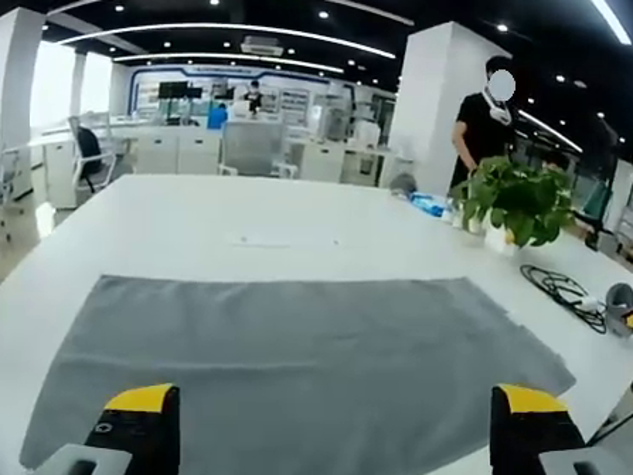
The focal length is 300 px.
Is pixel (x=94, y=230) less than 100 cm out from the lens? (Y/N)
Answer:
Y
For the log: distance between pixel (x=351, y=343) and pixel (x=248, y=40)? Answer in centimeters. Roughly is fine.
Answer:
It's about 684 cm.
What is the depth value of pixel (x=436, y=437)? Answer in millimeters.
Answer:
The camera is 238 mm from pixel (x=436, y=437).
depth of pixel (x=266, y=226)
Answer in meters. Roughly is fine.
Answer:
0.71 m, roughly.
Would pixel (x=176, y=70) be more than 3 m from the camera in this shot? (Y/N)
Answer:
Y
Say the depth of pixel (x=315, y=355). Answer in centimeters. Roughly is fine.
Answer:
Close to 34 cm.
